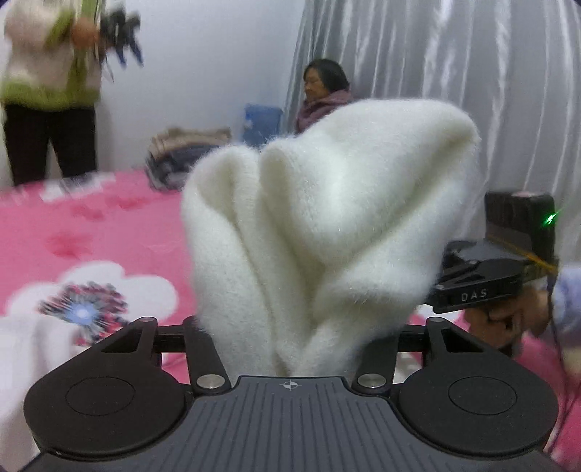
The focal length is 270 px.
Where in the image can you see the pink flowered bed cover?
(91, 225)

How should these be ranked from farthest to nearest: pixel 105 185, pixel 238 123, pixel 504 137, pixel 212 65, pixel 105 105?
pixel 238 123 → pixel 212 65 → pixel 105 105 → pixel 504 137 → pixel 105 185

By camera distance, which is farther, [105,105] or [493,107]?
[105,105]

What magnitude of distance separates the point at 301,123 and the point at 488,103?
0.889 m

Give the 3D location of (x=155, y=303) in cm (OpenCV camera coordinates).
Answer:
(-17.0, 8.0, 30.4)

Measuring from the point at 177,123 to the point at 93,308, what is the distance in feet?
4.679

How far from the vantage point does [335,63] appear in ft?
3.624

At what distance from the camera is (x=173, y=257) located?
396 mm

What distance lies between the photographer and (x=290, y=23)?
4.683ft

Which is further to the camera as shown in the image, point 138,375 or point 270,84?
point 270,84

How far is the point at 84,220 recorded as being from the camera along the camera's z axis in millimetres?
451

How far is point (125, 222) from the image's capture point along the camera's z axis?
0.473m

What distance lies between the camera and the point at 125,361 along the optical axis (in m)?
0.060

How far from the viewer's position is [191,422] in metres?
0.046

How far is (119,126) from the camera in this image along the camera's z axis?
1.182 m

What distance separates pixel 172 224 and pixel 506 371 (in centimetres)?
52.8

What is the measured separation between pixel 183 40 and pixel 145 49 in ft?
0.758

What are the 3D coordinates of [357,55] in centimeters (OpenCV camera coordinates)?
(36.1, -102.2, 124.2)

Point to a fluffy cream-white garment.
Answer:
[327, 218]

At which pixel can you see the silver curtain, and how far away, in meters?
(454,73), 0.897 meters
